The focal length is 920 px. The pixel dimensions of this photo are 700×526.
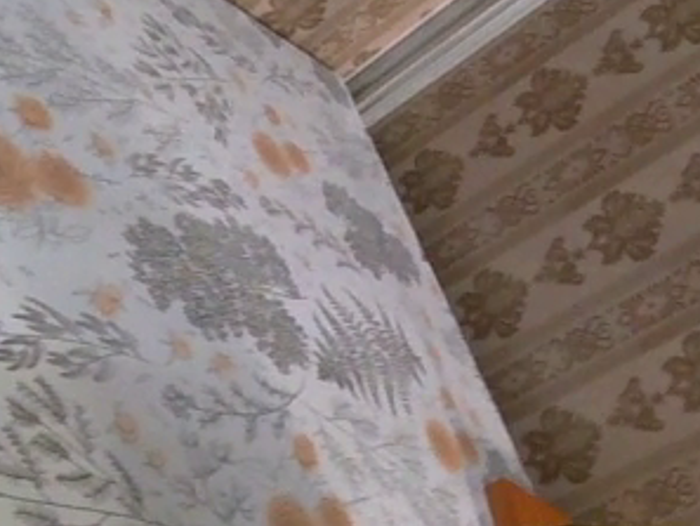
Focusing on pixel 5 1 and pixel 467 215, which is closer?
pixel 5 1

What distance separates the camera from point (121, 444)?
0.374 metres

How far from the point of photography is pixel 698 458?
2.381 ft

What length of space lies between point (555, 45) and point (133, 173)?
502mm

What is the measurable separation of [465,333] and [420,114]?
0.228 metres

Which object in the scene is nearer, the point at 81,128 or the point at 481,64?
the point at 81,128

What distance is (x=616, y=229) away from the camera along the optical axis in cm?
79.6

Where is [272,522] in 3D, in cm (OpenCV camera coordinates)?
(-3.7, 12.1, 42.9)

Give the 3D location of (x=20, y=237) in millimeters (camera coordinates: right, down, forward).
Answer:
(-141, -11, 390)

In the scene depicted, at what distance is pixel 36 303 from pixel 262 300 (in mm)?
178

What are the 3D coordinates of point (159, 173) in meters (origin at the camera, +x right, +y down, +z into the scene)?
(-0.108, -0.050, 0.516)

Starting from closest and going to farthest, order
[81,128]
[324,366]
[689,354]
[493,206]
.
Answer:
[81,128] < [324,366] < [689,354] < [493,206]

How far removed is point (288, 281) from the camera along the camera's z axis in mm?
577

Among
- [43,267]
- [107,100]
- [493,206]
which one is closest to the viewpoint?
[43,267]

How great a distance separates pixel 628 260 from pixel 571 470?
18.4 centimetres

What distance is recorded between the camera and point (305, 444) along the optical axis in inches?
19.31

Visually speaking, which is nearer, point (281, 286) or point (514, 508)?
point (281, 286)

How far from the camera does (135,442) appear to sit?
382 mm

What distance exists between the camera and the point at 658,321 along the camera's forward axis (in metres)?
0.763

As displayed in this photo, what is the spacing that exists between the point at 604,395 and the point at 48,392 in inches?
21.18

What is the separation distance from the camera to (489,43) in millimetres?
895

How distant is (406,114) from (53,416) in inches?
25.16

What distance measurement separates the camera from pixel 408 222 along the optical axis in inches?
33.07
